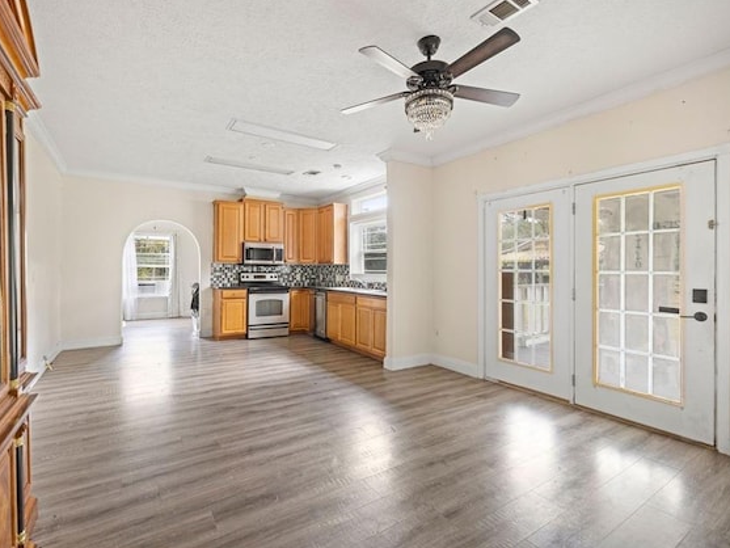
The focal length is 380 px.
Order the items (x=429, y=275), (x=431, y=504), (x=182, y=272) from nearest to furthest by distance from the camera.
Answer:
(x=431, y=504)
(x=429, y=275)
(x=182, y=272)

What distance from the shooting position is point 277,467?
2.39 m

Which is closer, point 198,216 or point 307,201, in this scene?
point 198,216

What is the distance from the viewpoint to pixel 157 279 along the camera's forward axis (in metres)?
9.67

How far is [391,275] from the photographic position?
15.7 ft

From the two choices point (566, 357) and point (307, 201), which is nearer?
point (566, 357)

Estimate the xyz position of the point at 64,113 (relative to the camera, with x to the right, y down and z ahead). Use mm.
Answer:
(-2920, -1559, 3537)

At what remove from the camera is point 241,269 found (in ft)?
24.0

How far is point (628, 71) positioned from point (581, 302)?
188cm

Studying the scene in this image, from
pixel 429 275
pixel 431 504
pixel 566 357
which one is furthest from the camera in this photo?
pixel 429 275

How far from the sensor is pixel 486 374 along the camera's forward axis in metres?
4.39

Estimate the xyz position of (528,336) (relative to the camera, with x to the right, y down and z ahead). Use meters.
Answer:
(1.71, 0.65, 4.02)

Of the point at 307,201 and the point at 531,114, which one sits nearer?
the point at 531,114

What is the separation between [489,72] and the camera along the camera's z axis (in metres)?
2.90

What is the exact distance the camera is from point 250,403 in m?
3.52

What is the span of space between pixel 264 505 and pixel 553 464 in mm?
1834

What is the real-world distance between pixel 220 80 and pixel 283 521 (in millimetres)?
3062

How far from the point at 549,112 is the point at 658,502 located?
124 inches

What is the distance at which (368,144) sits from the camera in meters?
4.55

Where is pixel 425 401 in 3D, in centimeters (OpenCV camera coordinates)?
(57, 122, 363)

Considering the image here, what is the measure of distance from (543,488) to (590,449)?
747 mm

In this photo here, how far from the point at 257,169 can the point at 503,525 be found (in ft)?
17.0

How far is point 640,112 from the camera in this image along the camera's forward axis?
10.3 feet
